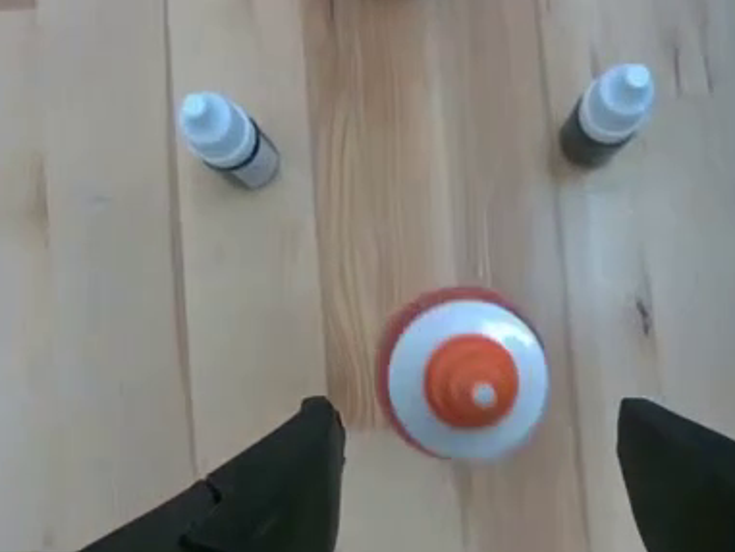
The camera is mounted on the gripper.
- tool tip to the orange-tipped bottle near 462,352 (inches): 0.6
